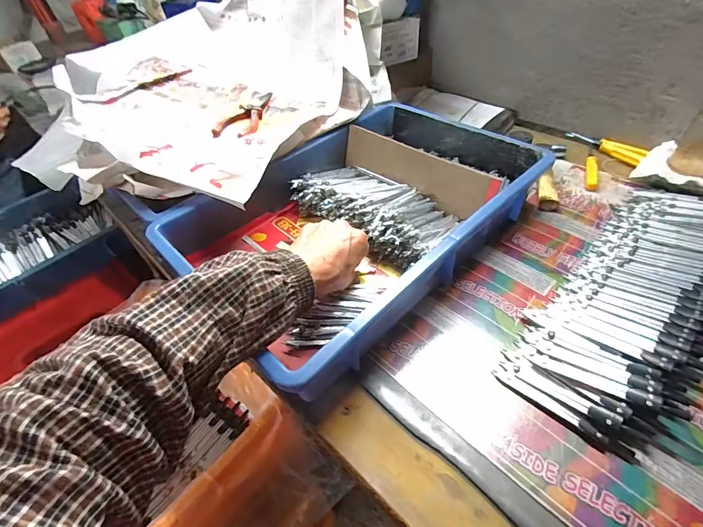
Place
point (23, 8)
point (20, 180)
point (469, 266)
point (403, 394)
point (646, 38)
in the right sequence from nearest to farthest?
1. point (403, 394)
2. point (469, 266)
3. point (646, 38)
4. point (20, 180)
5. point (23, 8)

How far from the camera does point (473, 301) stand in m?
0.413

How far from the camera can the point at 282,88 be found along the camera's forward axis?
606 mm

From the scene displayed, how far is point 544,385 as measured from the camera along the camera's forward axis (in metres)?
0.332

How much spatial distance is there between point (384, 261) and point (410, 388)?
163mm

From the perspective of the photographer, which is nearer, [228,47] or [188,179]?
[188,179]

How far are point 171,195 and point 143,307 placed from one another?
26.6cm

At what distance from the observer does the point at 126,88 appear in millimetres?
537

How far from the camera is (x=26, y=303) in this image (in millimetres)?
677

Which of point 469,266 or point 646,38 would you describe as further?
point 646,38

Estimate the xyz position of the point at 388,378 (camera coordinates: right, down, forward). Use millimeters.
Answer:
(36, 112, 356)

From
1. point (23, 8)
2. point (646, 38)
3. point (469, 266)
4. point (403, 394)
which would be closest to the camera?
point (403, 394)

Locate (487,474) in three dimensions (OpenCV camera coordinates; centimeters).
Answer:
(10.9, 16.8, 29.2)

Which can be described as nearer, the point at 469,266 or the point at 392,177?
the point at 469,266

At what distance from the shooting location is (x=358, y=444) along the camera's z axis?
0.316 meters

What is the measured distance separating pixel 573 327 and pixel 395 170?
0.303m

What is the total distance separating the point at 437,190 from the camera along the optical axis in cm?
48.5

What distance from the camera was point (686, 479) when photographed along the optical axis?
27.9 centimetres

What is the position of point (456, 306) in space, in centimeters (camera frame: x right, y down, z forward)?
(11.9, 4.9, 41.1)

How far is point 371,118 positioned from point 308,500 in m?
0.651

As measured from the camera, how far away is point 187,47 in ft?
2.204

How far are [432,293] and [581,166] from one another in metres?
0.352

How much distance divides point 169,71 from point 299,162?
287mm
